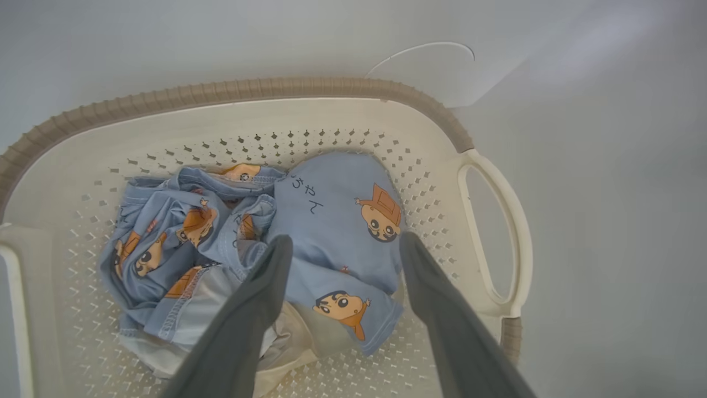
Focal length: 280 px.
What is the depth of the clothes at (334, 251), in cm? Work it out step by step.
Actual span ≈ 12.8 cm
Edge pixels: (333, 319), (336, 151)
Apparent span = √((336 - 333)² + (319 - 151)²) = 168 px
Depth = focal length × actual span / apparent span = 280 × 12.8 / 168 = 21.3 cm
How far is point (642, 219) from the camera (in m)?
0.376
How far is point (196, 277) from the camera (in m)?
0.204
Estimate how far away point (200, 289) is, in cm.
20.3
